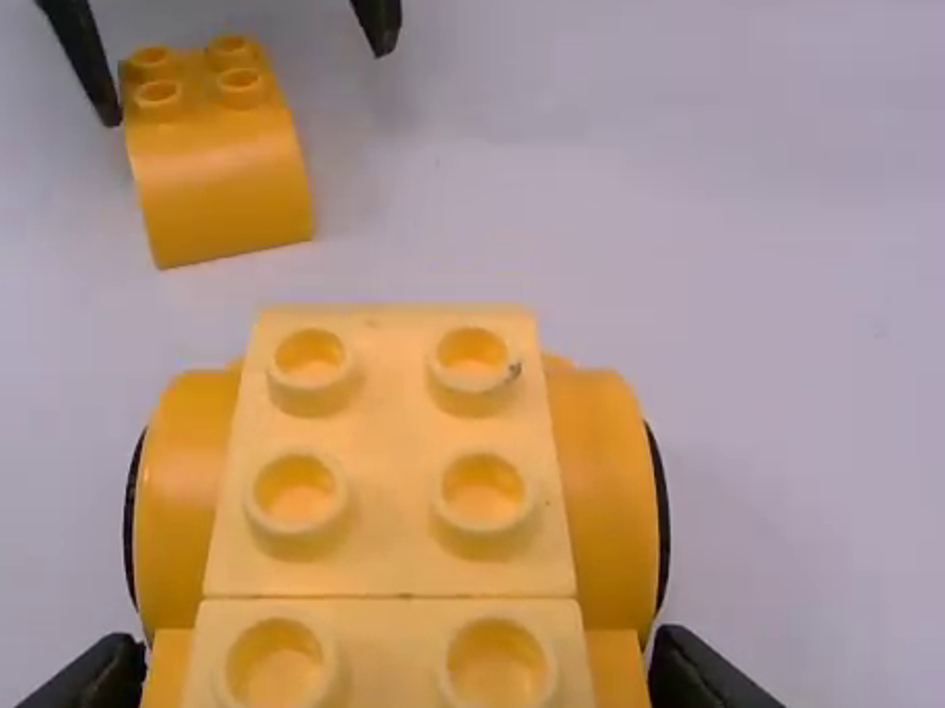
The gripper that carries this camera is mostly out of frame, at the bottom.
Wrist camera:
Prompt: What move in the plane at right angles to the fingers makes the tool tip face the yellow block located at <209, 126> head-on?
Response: left by 3.6 cm, up by 4.9 cm

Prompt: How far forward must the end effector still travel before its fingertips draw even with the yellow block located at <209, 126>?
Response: 9.0 cm

